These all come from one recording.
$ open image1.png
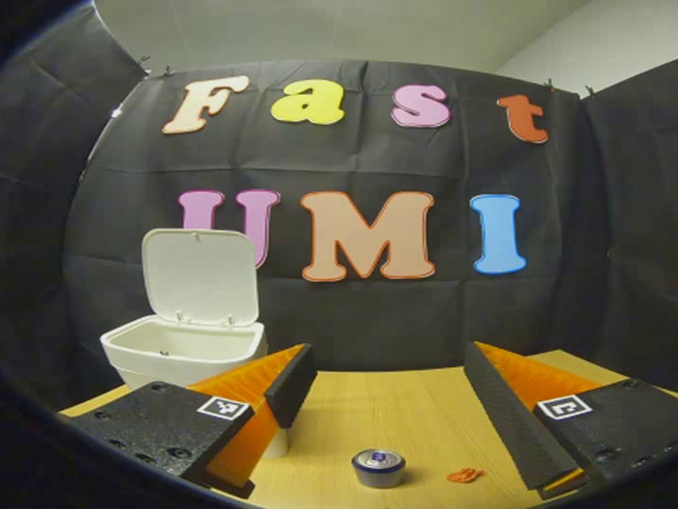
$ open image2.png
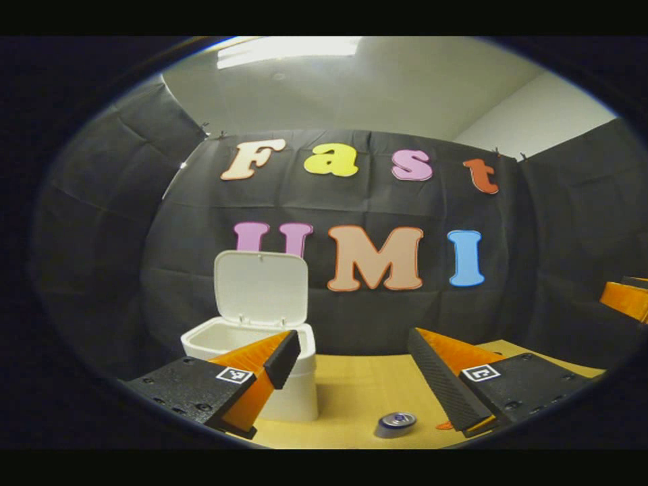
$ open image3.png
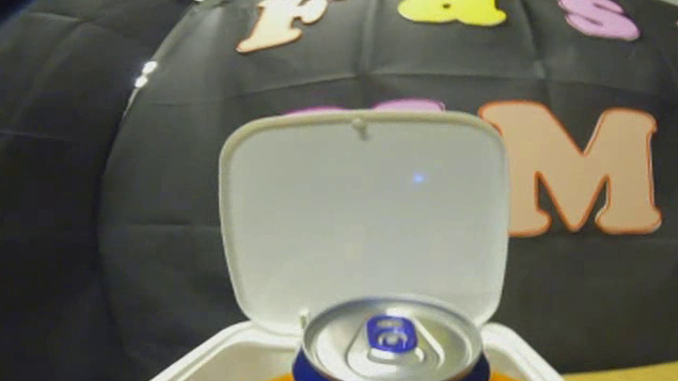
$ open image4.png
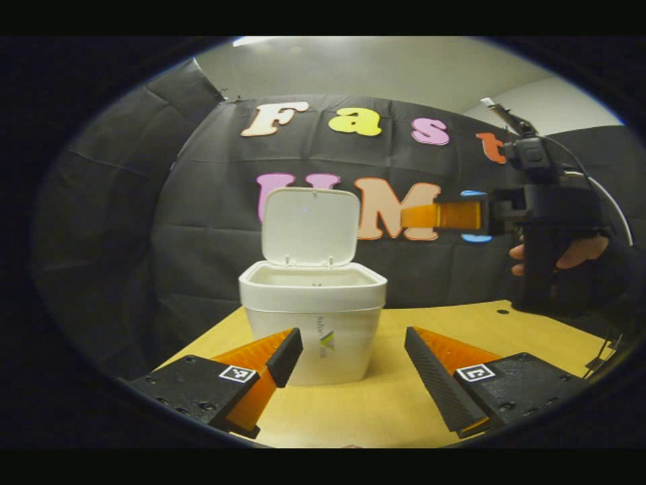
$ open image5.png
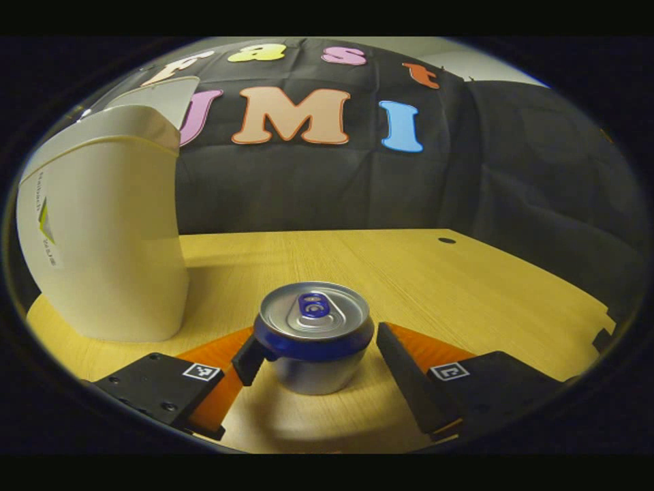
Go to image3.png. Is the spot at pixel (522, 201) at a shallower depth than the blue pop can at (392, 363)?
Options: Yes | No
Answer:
No
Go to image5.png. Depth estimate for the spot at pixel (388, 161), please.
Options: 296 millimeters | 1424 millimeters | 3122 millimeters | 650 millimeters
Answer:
650 millimeters
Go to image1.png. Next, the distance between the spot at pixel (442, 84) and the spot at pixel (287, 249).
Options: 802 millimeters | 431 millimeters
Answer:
802 millimeters
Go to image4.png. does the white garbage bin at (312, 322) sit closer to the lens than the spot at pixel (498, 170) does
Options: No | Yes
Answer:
Yes
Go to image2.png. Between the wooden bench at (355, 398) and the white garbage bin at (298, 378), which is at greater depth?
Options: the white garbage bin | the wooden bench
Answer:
the wooden bench
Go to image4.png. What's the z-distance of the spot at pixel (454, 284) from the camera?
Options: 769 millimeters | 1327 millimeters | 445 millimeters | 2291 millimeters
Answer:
769 millimeters
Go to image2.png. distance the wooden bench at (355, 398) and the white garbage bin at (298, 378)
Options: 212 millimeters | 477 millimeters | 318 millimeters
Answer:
318 millimeters
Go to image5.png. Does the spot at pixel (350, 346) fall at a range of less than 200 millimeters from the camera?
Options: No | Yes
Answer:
Yes
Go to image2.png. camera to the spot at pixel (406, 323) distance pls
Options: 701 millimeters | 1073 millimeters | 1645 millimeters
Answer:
701 millimeters
